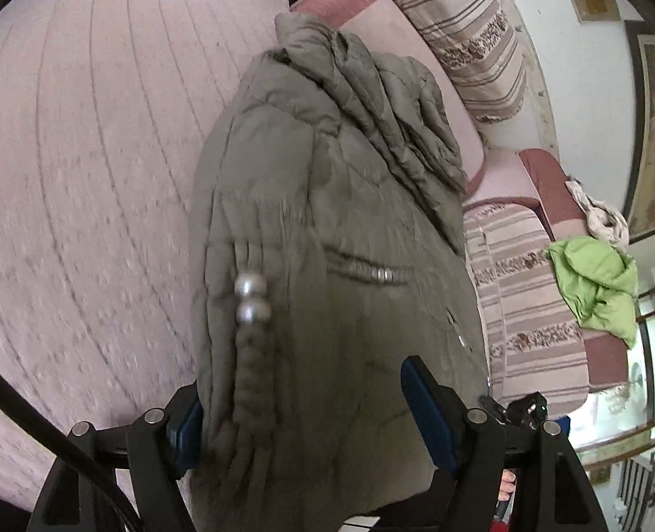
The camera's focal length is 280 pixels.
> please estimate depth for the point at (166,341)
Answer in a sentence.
The z-distance from the camera to the point at (166,341) is 10.4 cm.
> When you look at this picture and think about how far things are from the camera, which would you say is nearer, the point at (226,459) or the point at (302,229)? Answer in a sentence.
Measured from the camera, the closer of the point at (226,459) and the point at (302,229) is the point at (226,459).
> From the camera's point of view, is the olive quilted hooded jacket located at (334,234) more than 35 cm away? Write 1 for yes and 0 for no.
0
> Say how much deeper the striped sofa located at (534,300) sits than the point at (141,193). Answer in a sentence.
From the viewpoint, the striped sofa located at (534,300) is farther than the point at (141,193) by approximately 57.1 cm.
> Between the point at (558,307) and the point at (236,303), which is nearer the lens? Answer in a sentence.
Checking the point at (236,303) against the point at (558,307), the one with less depth is the point at (236,303).
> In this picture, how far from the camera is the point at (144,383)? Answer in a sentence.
The image puts the point at (144,383) at a depth of 9.0 cm.
